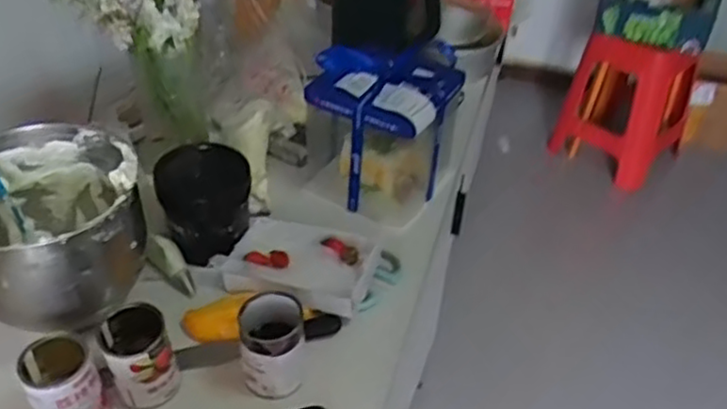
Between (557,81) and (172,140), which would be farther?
(557,81)

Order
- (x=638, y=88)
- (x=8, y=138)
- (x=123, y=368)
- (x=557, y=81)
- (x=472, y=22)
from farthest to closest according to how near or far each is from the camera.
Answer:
(x=557, y=81) → (x=638, y=88) → (x=472, y=22) → (x=8, y=138) → (x=123, y=368)

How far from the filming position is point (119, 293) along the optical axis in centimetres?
87.4

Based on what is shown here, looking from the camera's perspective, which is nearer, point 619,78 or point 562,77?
point 619,78

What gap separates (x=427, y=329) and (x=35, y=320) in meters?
1.093

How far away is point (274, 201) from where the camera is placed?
3.693ft

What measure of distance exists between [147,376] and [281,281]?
0.221 meters

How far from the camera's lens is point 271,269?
3.109 ft

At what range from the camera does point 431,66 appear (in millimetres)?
1024

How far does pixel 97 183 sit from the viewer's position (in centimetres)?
94.2

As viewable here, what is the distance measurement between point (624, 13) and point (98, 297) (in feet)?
5.946

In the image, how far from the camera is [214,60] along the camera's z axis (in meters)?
1.172

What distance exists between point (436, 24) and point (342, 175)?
38.8 centimetres

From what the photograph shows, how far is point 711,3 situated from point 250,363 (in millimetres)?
1970

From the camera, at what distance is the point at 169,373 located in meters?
0.822

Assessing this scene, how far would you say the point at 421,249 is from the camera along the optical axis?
1.099 meters

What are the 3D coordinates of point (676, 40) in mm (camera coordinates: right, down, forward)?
(949, -495, 2130)

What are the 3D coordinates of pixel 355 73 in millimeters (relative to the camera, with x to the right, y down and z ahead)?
(-12, -191, 1031)

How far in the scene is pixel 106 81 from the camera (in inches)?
45.28

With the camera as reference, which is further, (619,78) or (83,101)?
(619,78)

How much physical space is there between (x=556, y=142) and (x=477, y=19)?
60.37 inches

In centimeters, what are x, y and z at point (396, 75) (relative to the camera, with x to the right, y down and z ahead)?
(4.9, -18.9, 103.3)

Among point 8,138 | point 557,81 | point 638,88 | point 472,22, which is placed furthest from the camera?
point 557,81
